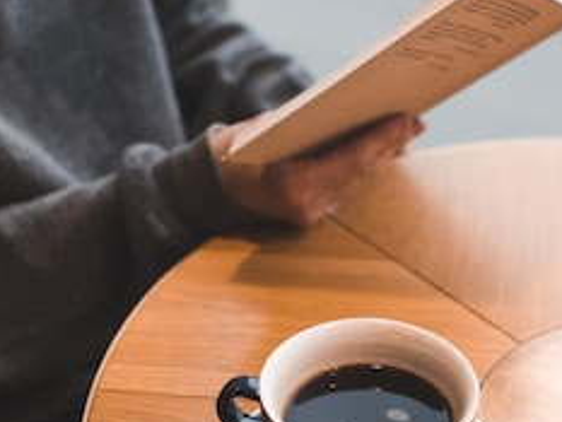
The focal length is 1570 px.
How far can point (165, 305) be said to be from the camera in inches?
49.9

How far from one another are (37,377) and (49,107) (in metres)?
0.31

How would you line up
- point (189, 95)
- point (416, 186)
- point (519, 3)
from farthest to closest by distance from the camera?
point (189, 95) > point (416, 186) > point (519, 3)

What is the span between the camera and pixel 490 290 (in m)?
1.28

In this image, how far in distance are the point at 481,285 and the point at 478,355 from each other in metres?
0.09

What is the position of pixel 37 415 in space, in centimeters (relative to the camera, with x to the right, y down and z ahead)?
(-23, 19, 147)

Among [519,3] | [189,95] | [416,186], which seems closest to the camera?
[519,3]

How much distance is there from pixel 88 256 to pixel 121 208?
54mm

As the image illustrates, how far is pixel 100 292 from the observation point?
1.43 m

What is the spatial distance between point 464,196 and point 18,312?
1.37 ft

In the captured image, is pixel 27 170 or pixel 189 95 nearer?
pixel 27 170

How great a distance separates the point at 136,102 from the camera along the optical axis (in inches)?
65.8

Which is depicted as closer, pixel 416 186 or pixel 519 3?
pixel 519 3

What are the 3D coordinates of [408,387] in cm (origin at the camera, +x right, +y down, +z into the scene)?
(9, 12, 108)

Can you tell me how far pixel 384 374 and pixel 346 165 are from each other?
0.31m

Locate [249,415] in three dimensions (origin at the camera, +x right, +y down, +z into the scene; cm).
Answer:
(-2, 14, 106)

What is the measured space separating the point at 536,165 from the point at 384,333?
40 centimetres

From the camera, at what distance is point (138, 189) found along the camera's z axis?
1390mm

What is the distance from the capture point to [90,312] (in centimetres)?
143

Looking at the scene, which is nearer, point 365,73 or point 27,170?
point 365,73

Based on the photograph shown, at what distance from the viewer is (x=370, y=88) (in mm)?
1264

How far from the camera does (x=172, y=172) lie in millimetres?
1375

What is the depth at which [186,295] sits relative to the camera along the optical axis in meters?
1.28
